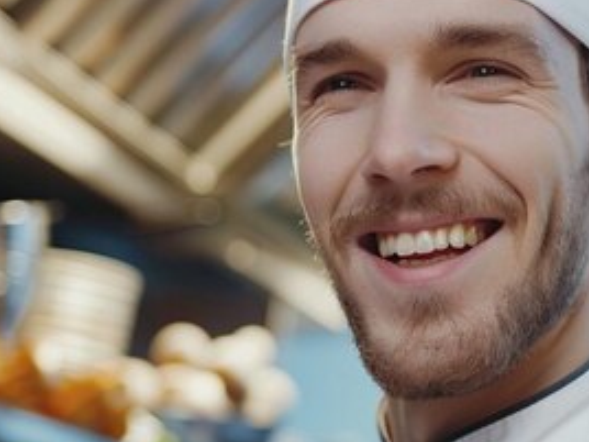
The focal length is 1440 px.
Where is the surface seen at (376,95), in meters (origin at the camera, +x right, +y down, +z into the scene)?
(0.06, -0.09, 1.09)

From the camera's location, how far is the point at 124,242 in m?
2.87

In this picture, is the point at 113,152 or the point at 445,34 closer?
the point at 445,34

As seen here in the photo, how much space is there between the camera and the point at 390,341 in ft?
3.47

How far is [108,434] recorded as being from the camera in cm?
224

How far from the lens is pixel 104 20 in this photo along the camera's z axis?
7.67 feet

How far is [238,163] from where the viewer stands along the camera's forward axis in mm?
2740

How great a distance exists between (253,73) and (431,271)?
1612 millimetres

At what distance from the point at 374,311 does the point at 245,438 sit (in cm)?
152

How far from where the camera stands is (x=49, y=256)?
2.47 metres

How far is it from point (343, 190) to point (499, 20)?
0.17 metres

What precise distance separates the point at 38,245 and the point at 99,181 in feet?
1.24

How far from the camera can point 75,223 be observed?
2.76m

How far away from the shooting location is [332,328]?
3322 millimetres

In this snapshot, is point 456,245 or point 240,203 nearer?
point 456,245

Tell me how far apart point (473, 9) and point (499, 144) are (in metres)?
0.11

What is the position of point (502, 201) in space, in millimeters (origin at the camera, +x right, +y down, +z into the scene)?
(150, -14, 1039)

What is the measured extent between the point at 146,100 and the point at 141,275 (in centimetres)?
57

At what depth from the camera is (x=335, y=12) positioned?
44.2 inches

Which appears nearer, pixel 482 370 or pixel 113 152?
pixel 482 370

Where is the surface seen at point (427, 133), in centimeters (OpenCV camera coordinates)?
(10, -6, 104)
